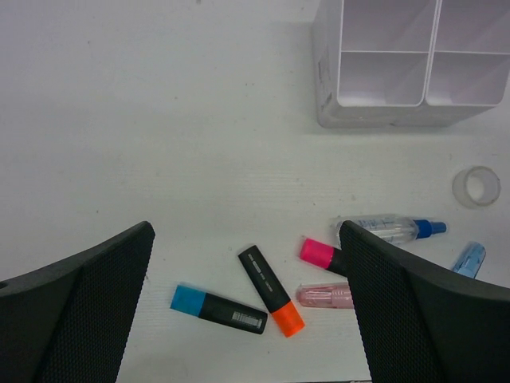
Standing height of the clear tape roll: 1.7 cm
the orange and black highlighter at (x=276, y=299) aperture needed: 2.4 cm
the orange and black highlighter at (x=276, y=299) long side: 10.5 cm
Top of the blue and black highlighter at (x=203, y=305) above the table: 1.7 cm
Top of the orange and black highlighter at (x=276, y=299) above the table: 1.6 cm
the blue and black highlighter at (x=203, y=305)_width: 2.6 cm
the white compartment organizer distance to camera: 32.4 cm
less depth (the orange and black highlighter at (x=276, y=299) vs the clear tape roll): The orange and black highlighter
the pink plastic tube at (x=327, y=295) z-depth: 34.9 cm
